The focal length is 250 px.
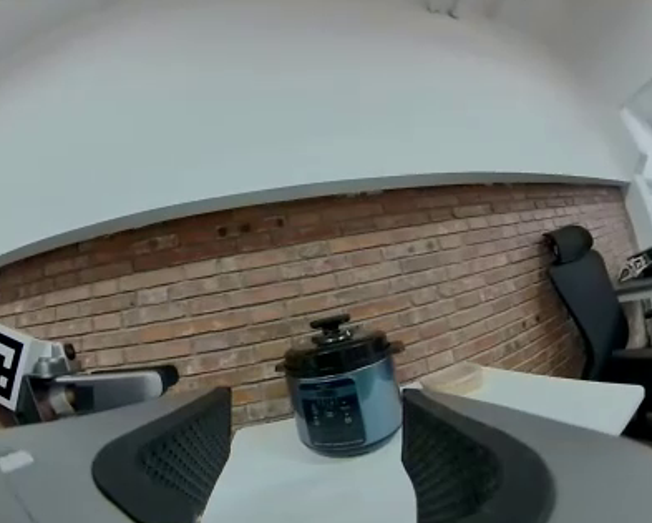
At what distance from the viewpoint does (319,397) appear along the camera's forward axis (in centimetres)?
43.3

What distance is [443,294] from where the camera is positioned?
880 mm

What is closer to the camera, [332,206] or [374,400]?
[374,400]

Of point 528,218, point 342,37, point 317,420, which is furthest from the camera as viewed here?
point 528,218

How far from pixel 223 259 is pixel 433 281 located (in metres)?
0.742

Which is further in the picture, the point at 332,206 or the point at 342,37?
the point at 342,37

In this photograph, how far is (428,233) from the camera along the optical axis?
93.2cm

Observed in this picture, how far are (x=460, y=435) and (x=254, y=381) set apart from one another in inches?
29.78

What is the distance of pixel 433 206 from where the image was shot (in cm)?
96.8

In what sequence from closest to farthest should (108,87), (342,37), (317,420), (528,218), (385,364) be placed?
(317,420), (385,364), (108,87), (342,37), (528,218)

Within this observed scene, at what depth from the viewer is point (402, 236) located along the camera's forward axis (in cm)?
90.7

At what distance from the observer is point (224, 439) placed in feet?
0.264

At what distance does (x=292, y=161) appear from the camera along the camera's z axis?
74.2 cm

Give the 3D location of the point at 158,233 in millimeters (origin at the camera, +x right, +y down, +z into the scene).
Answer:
(-571, -101, 753)

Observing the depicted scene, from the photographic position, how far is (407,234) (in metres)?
0.912

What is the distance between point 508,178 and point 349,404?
3.871 ft

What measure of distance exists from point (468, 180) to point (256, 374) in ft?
3.525

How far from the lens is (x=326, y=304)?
2.608 ft

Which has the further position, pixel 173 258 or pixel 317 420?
pixel 173 258

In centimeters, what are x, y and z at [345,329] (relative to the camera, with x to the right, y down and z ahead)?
(4.7, 15.7, 56.5)

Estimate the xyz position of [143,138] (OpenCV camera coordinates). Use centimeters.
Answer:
(-60.5, -42.0, 67.6)

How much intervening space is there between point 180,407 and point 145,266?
0.860 meters

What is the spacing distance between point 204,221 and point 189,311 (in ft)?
0.998
